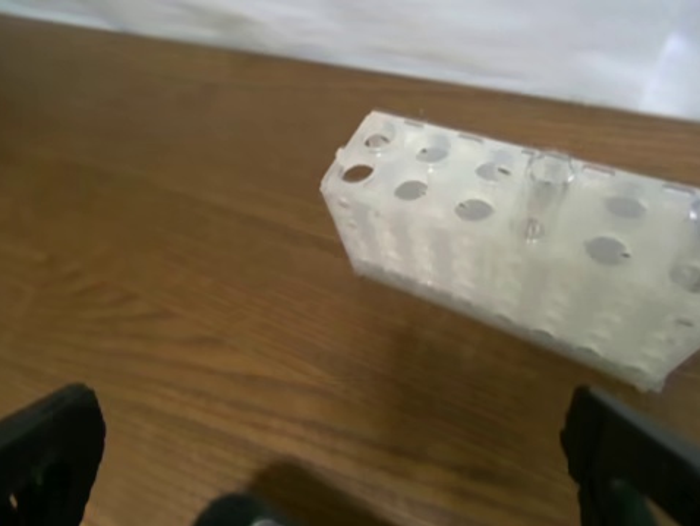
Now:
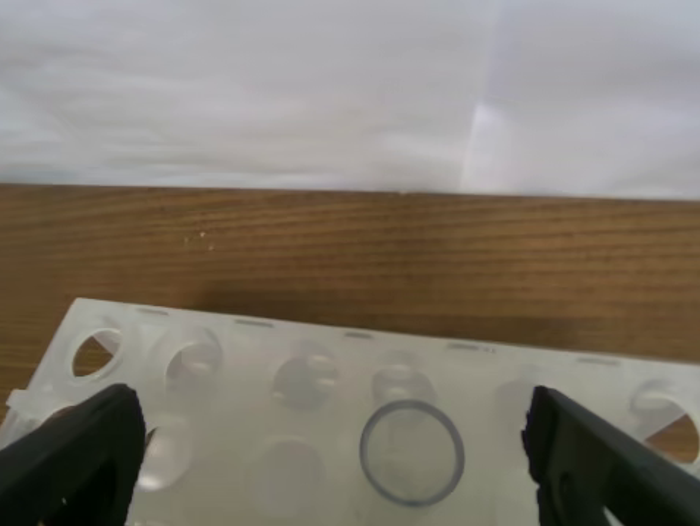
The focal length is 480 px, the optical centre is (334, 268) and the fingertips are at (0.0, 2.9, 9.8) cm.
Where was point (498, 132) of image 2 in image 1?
[683, 62]
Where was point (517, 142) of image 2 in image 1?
[699, 73]
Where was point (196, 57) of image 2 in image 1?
out of view
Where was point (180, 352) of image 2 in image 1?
[424, 148]
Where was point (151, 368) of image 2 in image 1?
[408, 152]
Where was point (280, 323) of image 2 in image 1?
[486, 139]
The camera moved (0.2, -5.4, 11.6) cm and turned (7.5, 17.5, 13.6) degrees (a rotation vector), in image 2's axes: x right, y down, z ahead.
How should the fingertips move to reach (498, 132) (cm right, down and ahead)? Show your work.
In image 1: (683, 62)
Lens distortion: small
Without the rotation = (683, 62) rotated by (-7.5, -17.5, -13.6) degrees = (447, 108)
Shift in x = 447 - 498 = -51 px
Pixels from centre = 447 - 334 = 113 px
Depth = (focal length * move right - pixels from centre * move ahead) / shift = (480 * 0.2 - 113 * 11.6) / (-51) = (96 - 1310.8) / (-51) = -1214.8 / (-51) = 23.8 cm
Right of the camera = (x - centre x) * depth / focal length = (498 - 334) * 23.8 / 480 = 8.1 cm
Down from the camera = (y - centre y) * depth / focal length = (132 - 268) * 23.8 / 480 = -6.7 cm
Offset = (right, down, depth) - fingertips = (8.1, -6.7, 23.8) - (0.0, 2.9, 9.8) = (8.1, -9.6, 14.0) cm
Is that point where the fingertips would close? no
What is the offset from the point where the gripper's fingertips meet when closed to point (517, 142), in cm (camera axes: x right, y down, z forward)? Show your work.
In image 1: (699, 73)
Lens distortion: small
Without the rotation = (699, 73) rotated by (-7.5, -17.5, -13.6) degrees = (460, 115)
Shift in x = 460 - 517 = -57 px
Pixels from centre = 460 - 334 = 126 px
Depth = (focal length * move right - pixels from centre * move ahead) / shift = (480 * 0.2 - 126 * 11.6) / (-57) = (96 - 1461.6) / (-57) = -1365.6 / (-57) = 24.0 cm
Right of the camera = (x - centre x) * depth / focal length = (517 - 334) * 24.0 / 480 = 9.2 cm
Down from the camera = (y - centre y) * depth / focal length = (142 - 268) * 24.0 / 480 = -6.3 cm
Offset = (right, down, depth) - fingertips = (9.2, -6.3, 24.0) - (0.0, 2.9, 9.8) = (9.2, -9.2, 14.2) cm
Is that point where the fingertips would close? no
